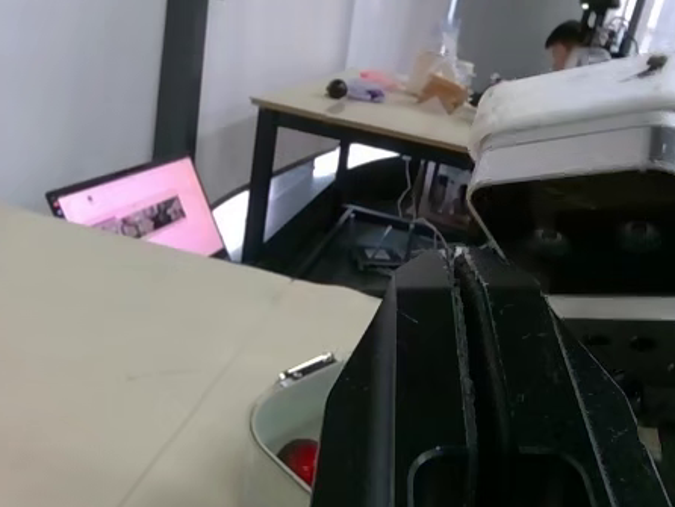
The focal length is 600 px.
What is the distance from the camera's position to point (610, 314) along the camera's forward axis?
126 mm

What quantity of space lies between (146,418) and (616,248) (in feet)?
1.261

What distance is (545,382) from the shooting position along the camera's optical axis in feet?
0.205

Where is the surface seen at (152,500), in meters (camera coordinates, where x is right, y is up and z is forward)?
(-0.107, -0.144, 0.367)

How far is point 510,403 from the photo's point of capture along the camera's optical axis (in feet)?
0.200

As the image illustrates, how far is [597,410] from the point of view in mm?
62

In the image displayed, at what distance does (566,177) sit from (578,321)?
0.137 ft

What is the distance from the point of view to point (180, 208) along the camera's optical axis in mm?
1017

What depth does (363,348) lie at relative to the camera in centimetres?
7.2

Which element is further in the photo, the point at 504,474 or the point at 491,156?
the point at 491,156

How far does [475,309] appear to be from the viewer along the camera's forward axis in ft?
0.242

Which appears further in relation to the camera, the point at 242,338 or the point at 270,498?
the point at 242,338

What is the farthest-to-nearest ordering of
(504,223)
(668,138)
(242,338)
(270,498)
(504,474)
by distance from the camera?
(242,338), (270,498), (504,223), (668,138), (504,474)

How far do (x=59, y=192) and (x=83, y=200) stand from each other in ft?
0.123

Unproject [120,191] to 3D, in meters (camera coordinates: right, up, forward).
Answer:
(-0.324, 0.095, 0.928)

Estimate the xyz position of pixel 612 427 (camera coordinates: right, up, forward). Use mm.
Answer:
(29, -18, 60)

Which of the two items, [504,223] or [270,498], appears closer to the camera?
[504,223]

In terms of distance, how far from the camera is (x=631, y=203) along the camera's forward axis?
3.99 inches

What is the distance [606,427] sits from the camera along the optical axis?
60 mm

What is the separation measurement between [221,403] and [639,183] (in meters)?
0.401

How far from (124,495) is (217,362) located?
143mm

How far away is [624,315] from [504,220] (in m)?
0.035

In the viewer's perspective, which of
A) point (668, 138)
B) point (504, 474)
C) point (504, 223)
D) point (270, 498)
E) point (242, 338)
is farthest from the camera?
point (242, 338)
